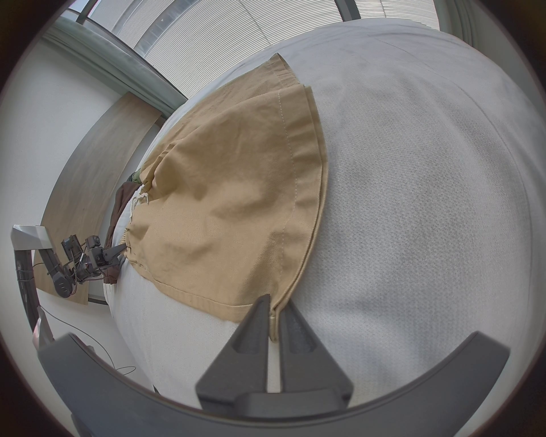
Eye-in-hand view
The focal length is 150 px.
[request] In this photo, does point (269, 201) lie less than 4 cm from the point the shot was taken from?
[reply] No.
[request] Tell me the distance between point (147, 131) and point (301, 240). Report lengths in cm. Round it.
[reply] 141 cm.
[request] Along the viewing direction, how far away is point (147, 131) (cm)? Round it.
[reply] 82 cm.
